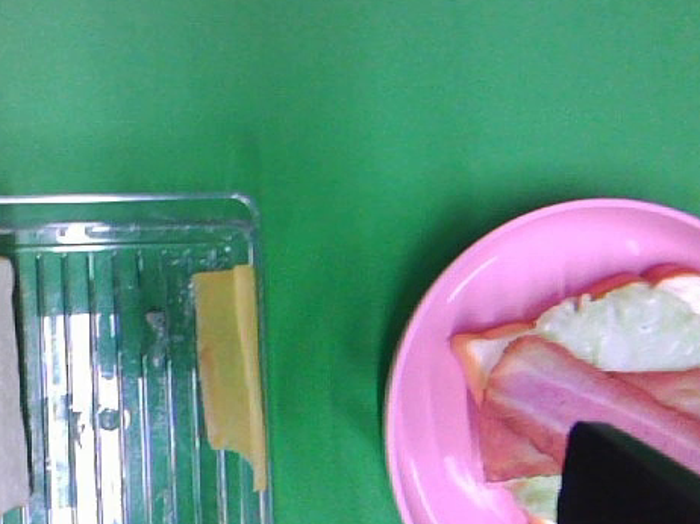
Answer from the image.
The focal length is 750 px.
[request] Is a small leftward camera yaw a good way to centre the bacon @ (543, 391)?
[reply] No
[request] On a round trip from its current spot to the bacon @ (543, 391) and back, does the gripper's outbound leg head left in the camera view?
[reply] No
